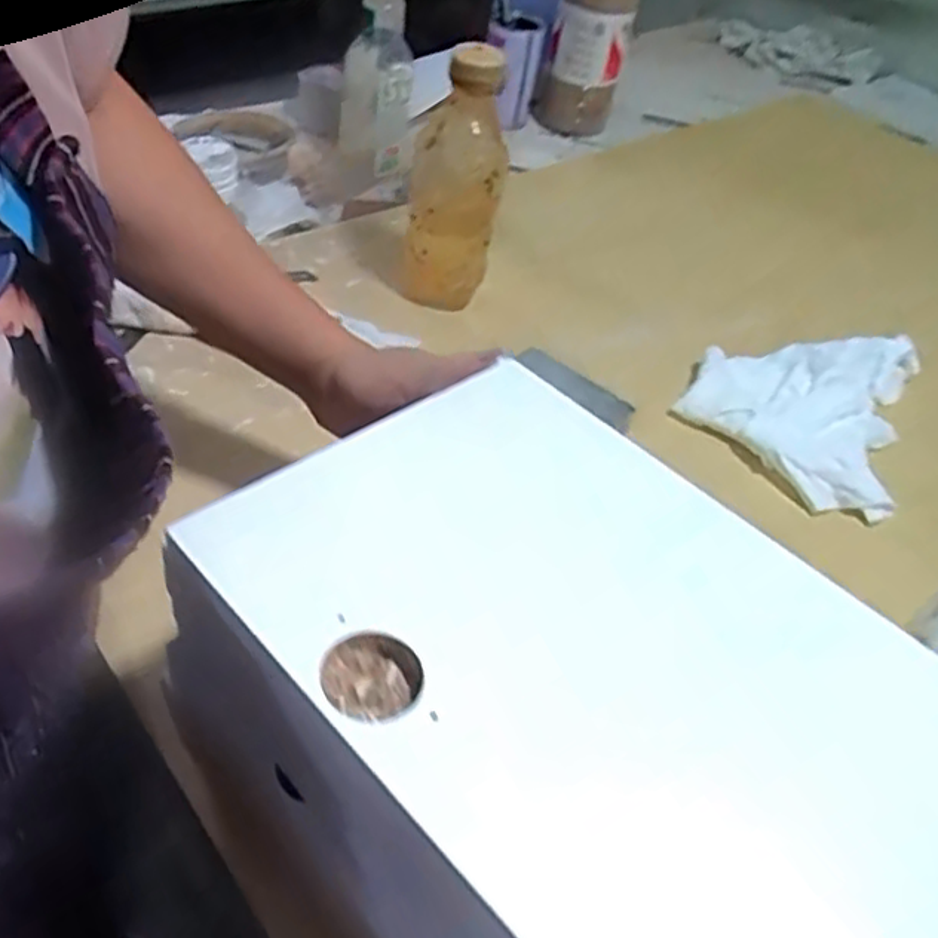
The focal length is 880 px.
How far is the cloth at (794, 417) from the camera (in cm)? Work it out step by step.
Edge pixels: (675, 402), (898, 401)
Actual size ≈ 17.2 cm
Apparent size = √((898 − 675)² + (402 − 401)²) = 223 px
Depth = focal length × actual size ÷ apparent size = 880 × 17.2 ÷ 223 = 67.9 cm
